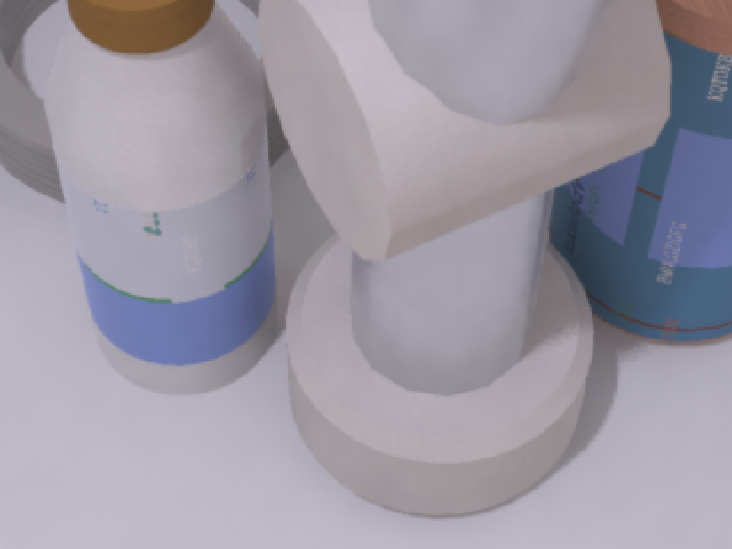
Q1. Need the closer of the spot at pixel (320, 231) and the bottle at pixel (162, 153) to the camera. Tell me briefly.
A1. The bottle at pixel (162, 153) sits closer.

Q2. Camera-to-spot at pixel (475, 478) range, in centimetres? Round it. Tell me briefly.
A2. Roughly 42 centimeters.

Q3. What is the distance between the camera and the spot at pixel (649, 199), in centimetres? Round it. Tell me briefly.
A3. Its depth is about 42 centimeters.

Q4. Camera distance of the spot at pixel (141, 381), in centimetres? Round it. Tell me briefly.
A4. About 46 centimeters from the camera.

